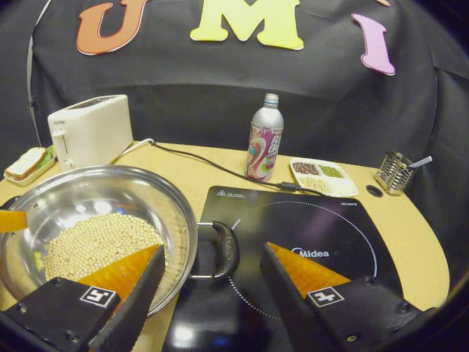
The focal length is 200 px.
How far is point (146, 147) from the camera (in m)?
0.543
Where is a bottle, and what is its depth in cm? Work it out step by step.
Location: (264, 139)
Endpoints: (249, 133), (280, 140)
Apparent size = √((280 - 249)² + (140 - 133)²) = 32 px
Actual size ≈ 6.3 cm
Distance = focal length · actual size / apparent size = 200 · 6.3 / 32 = 39.4 cm
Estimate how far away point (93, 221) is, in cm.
25.0
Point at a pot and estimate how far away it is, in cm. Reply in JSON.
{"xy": [93, 198], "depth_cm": 26.9}
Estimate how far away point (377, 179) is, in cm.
41.1
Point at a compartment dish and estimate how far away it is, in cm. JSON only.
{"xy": [322, 176], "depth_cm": 41.4}
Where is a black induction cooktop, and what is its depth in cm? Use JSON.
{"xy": [312, 223], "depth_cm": 23.8}
